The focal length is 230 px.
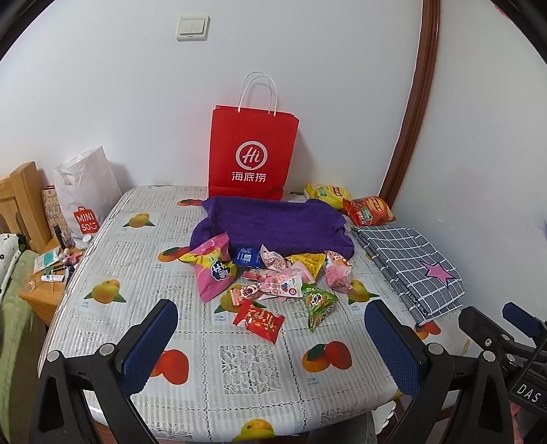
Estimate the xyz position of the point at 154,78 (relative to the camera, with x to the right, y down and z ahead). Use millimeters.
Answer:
(-347, -436, 495)

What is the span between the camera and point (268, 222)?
593 millimetres

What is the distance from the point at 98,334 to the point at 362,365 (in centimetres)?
42.1

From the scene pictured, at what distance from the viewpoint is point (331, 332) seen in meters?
0.332

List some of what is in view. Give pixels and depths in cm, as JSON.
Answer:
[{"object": "green triangular packet", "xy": [318, 305], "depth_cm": 32.5}, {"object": "yellow chip bag", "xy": [325, 194], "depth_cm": 72.6}, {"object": "white Miniso bag", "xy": [84, 199], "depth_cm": 49.1}, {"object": "red packet", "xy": [259, 321], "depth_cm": 31.0}, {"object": "orange chip bag", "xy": [369, 210], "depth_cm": 67.9}, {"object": "fruit-print tablecloth", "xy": [239, 367], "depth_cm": 25.8}]

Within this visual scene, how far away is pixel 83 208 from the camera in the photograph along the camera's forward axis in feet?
1.661

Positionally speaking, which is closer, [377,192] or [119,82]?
[119,82]

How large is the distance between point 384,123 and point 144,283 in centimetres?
89.9

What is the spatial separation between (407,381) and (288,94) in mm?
722

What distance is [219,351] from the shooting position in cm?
27.3

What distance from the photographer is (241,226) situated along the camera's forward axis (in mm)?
557

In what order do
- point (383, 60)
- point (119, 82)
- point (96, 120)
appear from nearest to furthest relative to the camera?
point (119, 82)
point (96, 120)
point (383, 60)

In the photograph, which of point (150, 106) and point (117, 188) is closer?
point (150, 106)

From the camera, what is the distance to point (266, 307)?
0.364 m

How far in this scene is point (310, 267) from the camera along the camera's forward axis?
1.369ft

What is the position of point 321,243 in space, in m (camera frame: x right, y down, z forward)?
(0.119, 0.053, 0.548)

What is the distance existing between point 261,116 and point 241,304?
449 mm

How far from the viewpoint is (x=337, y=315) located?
1.188ft
